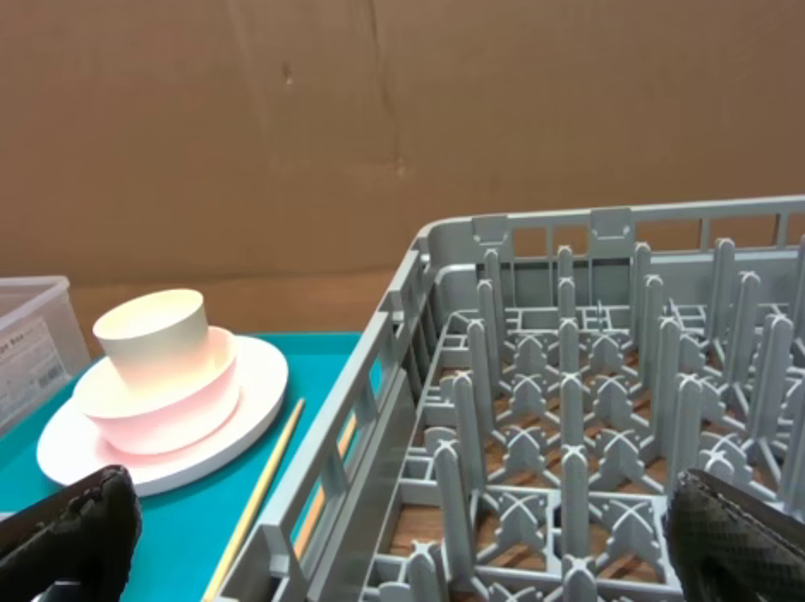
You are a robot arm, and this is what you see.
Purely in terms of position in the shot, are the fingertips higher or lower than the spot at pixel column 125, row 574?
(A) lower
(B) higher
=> (B) higher
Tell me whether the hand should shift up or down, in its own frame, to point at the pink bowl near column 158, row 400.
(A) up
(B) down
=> (B) down
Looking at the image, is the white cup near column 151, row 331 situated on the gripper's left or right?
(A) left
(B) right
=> (A) left
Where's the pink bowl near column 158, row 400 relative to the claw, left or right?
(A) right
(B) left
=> (B) left
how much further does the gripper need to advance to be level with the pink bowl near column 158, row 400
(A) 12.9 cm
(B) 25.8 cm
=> (B) 25.8 cm
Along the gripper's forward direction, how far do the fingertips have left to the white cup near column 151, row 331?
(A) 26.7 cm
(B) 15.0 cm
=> (A) 26.7 cm
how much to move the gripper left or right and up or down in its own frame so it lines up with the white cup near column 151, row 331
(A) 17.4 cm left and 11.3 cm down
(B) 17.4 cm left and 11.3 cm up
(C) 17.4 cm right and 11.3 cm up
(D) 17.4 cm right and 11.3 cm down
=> (A) 17.4 cm left and 11.3 cm down
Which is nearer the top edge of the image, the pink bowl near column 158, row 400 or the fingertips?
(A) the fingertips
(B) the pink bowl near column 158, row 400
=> (B) the pink bowl near column 158, row 400
